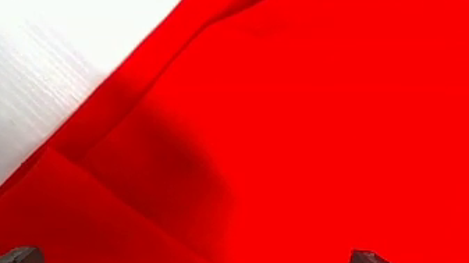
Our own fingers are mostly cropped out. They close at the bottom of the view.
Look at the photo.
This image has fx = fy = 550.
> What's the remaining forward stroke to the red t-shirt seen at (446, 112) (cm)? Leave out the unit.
9.0
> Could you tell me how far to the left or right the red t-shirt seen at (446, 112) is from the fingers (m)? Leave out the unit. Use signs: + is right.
+0.101
